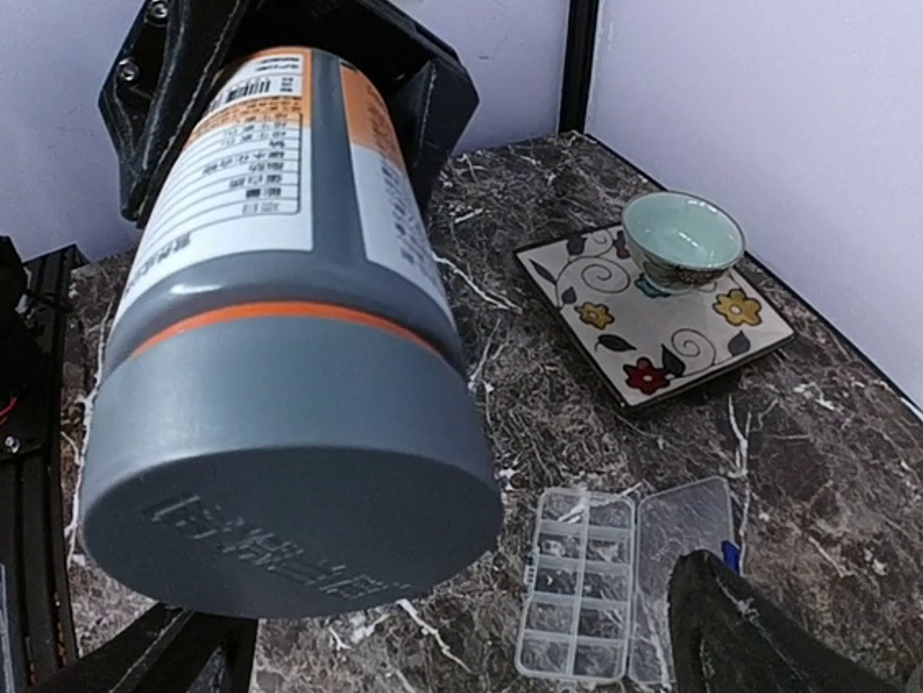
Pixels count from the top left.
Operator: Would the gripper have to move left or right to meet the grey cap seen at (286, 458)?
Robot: Left.
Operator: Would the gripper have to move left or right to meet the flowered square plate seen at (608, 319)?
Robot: Right.
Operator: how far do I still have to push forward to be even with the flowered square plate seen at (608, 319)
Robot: About 37.2 centimetres.
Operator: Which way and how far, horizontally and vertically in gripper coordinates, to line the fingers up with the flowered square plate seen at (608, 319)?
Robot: 12.9 centimetres right, 13.5 centimetres down.
